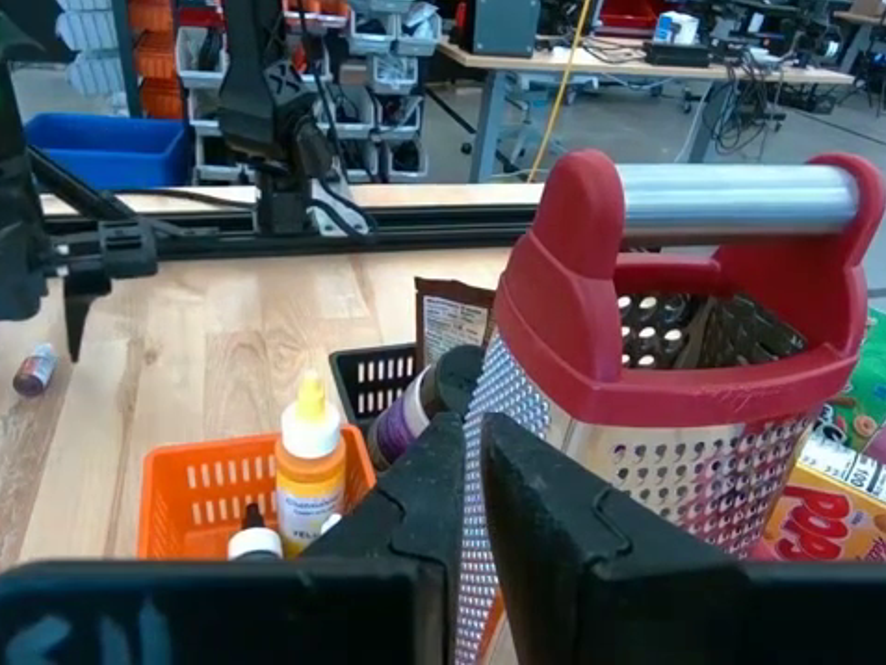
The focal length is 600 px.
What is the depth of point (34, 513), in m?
0.337
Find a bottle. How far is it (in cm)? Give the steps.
Location: (309, 450)
Edge pixels: (277, 464), (344, 464)
Apparent size = 344 − 277 = 67 px
Physical size ≈ 3.2 cm
Distance = focal length × physical size ÷ apparent size = 600 × 3.2 ÷ 67 = 28.7 cm
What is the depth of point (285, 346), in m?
0.489
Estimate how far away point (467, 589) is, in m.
0.254
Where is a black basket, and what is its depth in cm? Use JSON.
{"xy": [376, 368], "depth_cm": 40.7}
